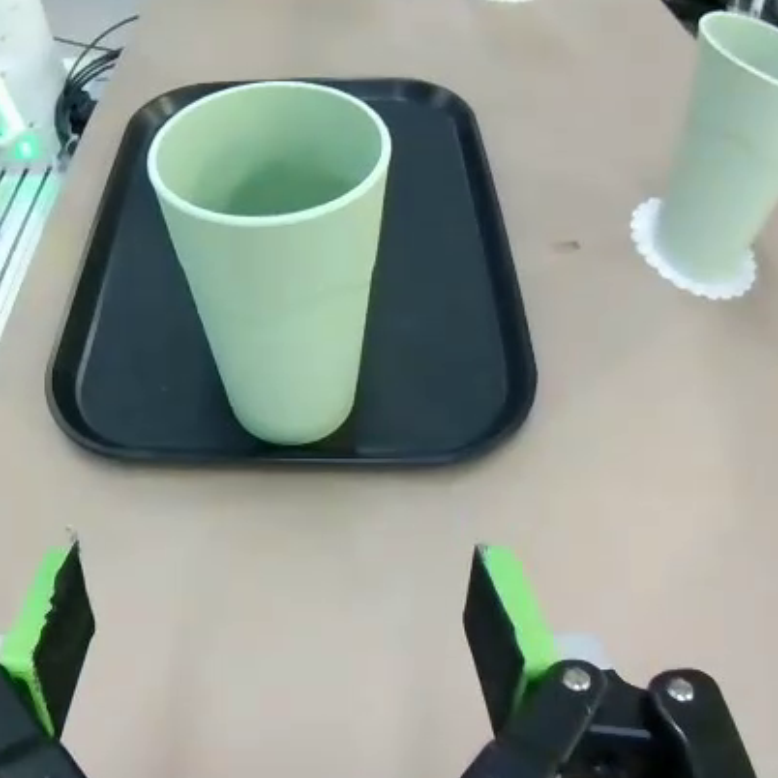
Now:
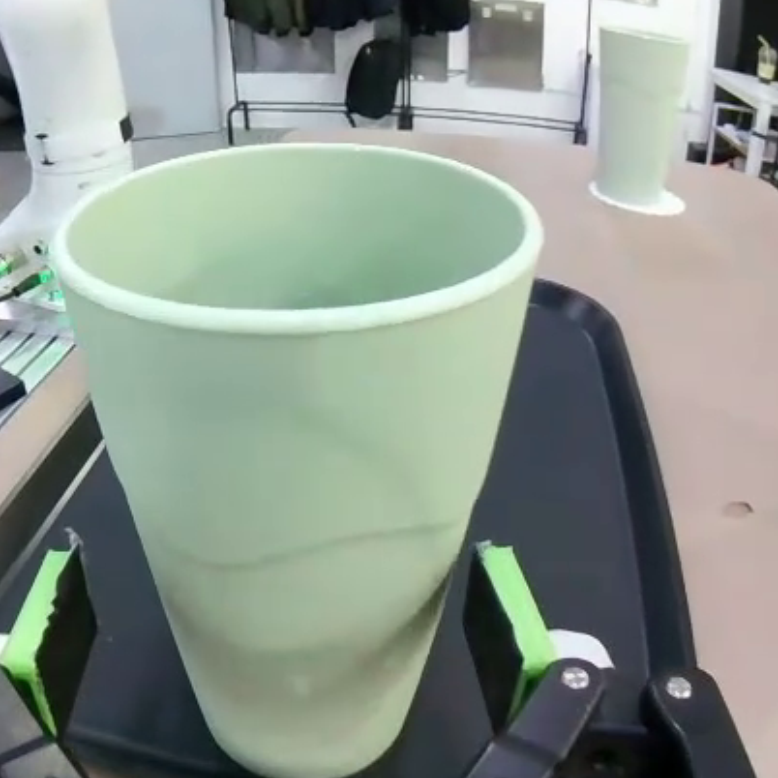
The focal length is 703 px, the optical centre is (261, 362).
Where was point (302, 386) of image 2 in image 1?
[292, 241]
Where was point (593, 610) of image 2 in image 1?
[461, 329]
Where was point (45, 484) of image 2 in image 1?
[81, 299]
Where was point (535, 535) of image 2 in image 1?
[414, 276]
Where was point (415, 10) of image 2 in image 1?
out of view
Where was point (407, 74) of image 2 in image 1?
out of view
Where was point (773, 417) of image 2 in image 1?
[599, 177]
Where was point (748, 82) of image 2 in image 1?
out of view
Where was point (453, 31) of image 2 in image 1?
out of view
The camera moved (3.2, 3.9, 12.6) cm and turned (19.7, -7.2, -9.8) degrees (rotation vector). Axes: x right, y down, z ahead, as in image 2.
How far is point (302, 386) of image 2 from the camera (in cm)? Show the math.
Same point in image 1: (292, 241)
Lens distortion: small
Corrected for the turn = (292, 241) rotated by (-19.7, 7.2, 9.8) degrees = (382, 499)
Disparity in y = 499 - 386 = 113 px
Pixels from centre = 499 - 362 = 137 px
Depth = (focal length × move down - pixels from centre × move ahead) / disparity = (703 × 3.9 - 137 × 12.6) / 113 = (2741.7 - 1726.2) / 113 = 1015.5 / 113 = 9.0 cm
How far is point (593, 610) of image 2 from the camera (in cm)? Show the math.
Same point in image 1: (461, 329)
Lens distortion: too large to triangulate
Estimated depth ≈ 22.3 cm
